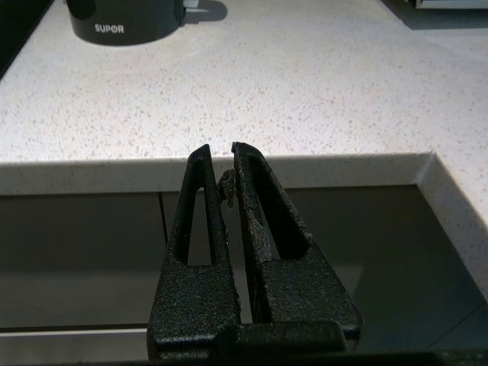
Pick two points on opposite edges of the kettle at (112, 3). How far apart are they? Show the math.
Physical span ≈ 14.4 cm
Edge pixels: (67, 3), (192, 3)
Apparent span = 192 - 67 = 125 px
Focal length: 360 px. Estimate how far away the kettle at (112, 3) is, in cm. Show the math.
Distance = focal length · physical span / apparent span = 360 · 14.4 / 125 = 41.5 cm
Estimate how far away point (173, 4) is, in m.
0.416
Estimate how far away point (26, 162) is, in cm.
28.4
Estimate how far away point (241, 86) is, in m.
0.356
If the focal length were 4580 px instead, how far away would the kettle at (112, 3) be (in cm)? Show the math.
Distance = focal length · physical span / apparent span = 4580 · 14.4 / 125 = 527.6 cm
